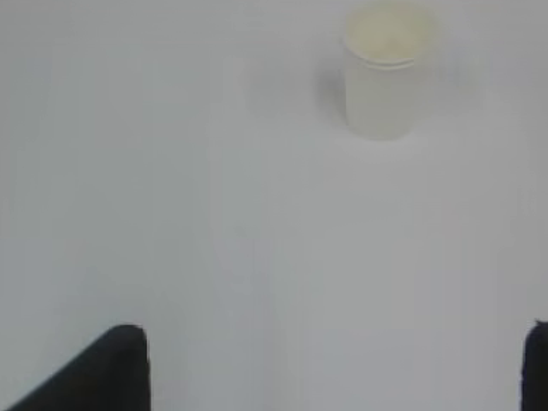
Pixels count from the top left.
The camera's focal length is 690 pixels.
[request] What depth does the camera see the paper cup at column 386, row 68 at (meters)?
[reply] About 0.460 m
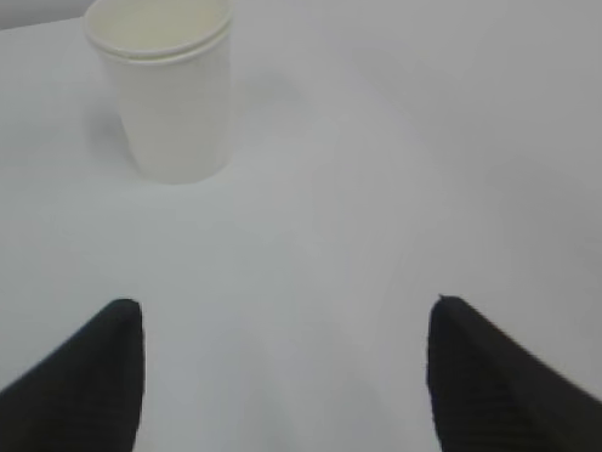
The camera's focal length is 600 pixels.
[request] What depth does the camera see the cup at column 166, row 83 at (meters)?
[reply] About 0.262 m
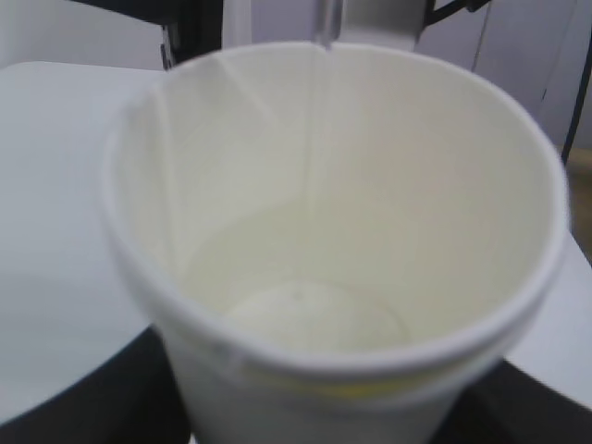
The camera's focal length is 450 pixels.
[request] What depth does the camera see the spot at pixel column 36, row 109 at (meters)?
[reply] About 0.427 m
